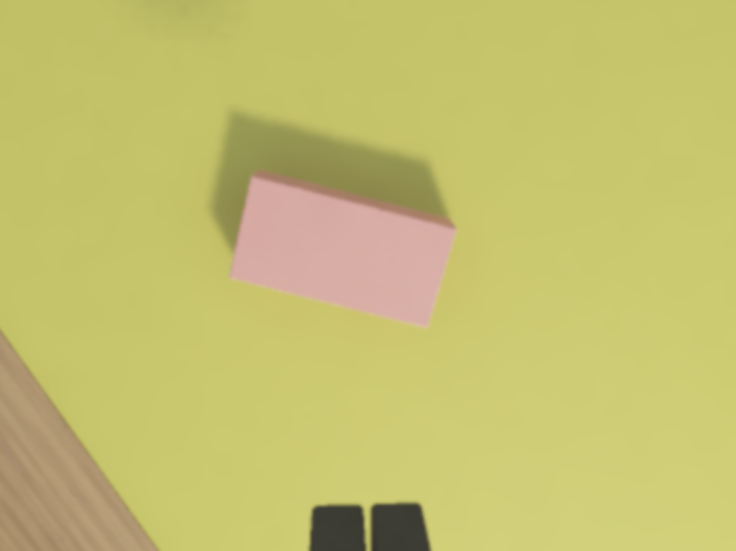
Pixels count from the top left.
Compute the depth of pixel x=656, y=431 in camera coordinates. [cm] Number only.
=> 27.4
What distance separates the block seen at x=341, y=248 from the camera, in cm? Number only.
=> 23.9
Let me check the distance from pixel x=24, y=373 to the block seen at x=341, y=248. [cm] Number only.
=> 12.1
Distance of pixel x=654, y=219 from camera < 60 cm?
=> yes
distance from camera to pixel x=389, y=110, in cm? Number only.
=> 24.9
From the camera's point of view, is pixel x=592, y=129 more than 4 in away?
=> yes
